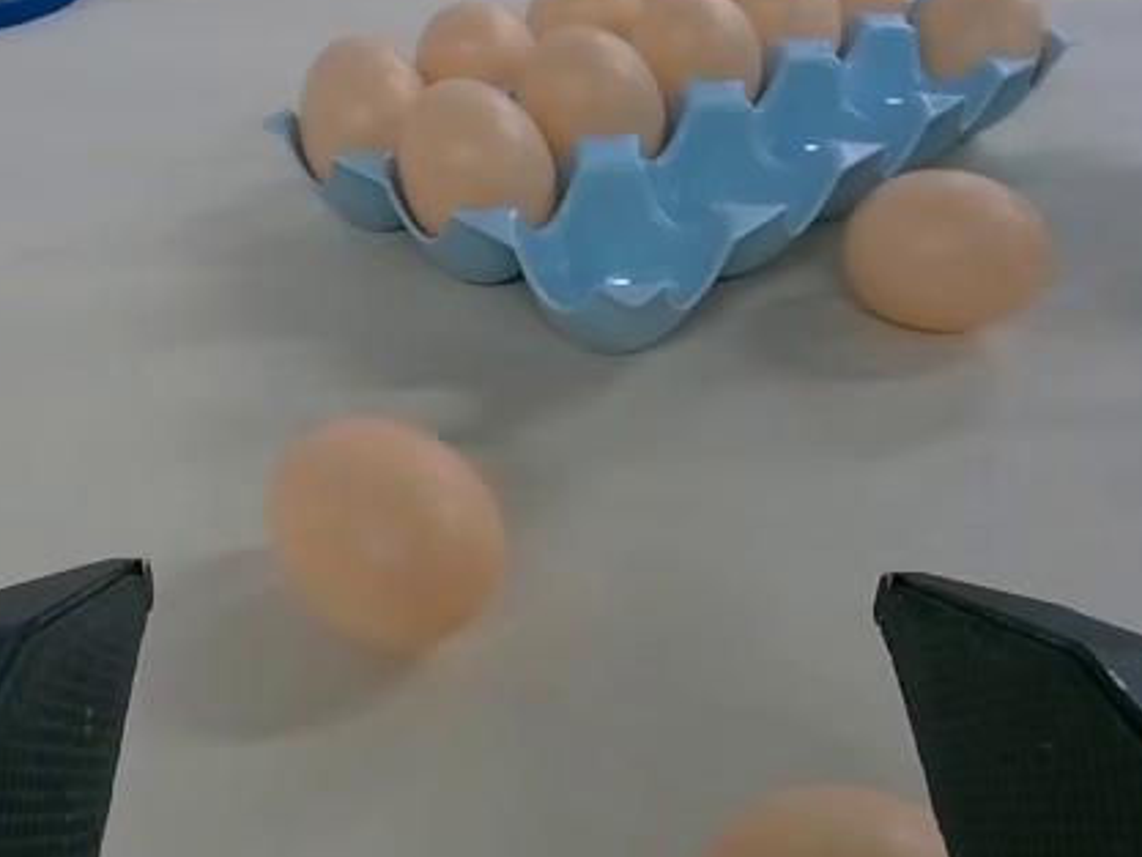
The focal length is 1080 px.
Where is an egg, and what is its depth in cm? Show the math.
Location: (946, 253)
Edges: (950, 171), (950, 332)
Apparent span = 332 - 171 = 161 px
Real span ≈ 4.0 cm
Depth = focal length × real span / apparent span = 1080 × 4.0 / 161 = 26.8 cm
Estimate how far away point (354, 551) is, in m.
0.184
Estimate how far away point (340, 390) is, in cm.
26.4
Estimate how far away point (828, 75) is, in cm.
31.7
